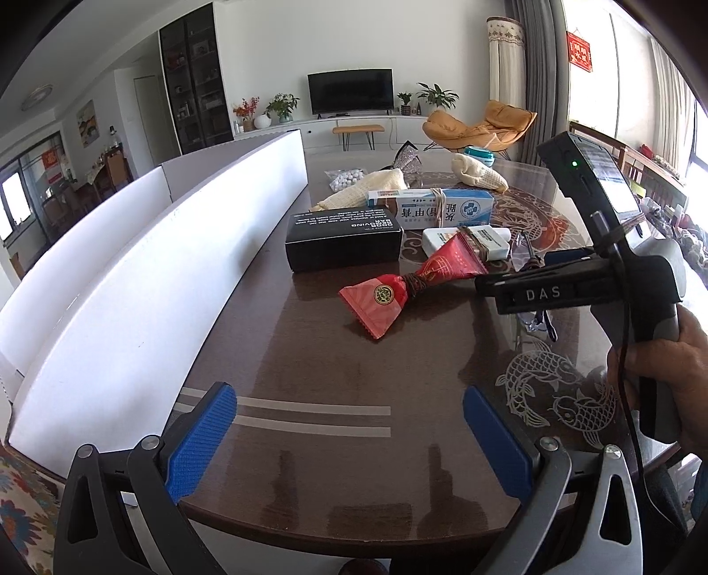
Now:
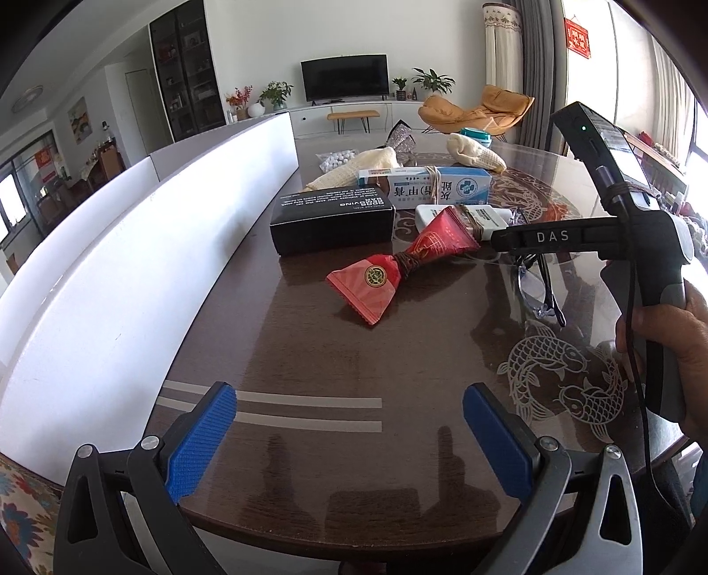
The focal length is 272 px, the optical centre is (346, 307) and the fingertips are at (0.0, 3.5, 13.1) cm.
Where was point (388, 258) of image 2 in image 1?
[397, 278]
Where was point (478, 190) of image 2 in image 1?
[480, 212]
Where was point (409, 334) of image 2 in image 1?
[414, 349]
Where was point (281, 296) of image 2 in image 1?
[294, 310]
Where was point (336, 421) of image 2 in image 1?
[347, 427]
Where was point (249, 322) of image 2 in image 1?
[263, 334]
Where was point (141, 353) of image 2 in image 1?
[160, 360]
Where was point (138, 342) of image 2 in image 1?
[158, 349]
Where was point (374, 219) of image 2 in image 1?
[383, 239]
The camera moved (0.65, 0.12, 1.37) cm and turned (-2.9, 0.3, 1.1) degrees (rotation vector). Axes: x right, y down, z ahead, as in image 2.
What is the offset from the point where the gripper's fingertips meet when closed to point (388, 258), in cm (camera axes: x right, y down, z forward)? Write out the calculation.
Same point in image 1: (397, 278)
Lens distortion: small
Corrected for the turn = (397, 278) rotated by (2.9, -0.3, -1.1) degrees = (395, 263)
Parallax in x = 395 - 388 = 7 px, too small to triangulate
Depth by eye ≈ 17.7 cm
Right of the camera = (x - centre x) · depth / focal length = (388 - 346) · 17.7 / 272 = 2.7 cm
Down from the camera = (y - centre y) · depth / focal length = (258 - 307) · 17.7 / 272 = -3.2 cm
From the fingertips = (right, down, depth) - fingertips = (2.7, -3.2, 17.7) - (0.0, 3.5, 13.1) = (2.7, -6.7, 4.6) cm
Would the fingertips close on that exact spot? no
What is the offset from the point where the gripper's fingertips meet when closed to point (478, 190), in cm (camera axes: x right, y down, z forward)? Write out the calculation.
Same point in image 1: (480, 212)
Lens distortion: too large to triangulate
Depth by eye ≈ 24.9 cm
Right of the camera ≈ 14.1 cm
Down from the camera ≈ -12.5 cm
From the fingertips = (right, down, depth) - fingertips = (14.1, -12.5, 24.9) - (0.0, 3.5, 13.1) = (14.1, -16.0, 11.8) cm
Would the fingertips close on that exact spot? no
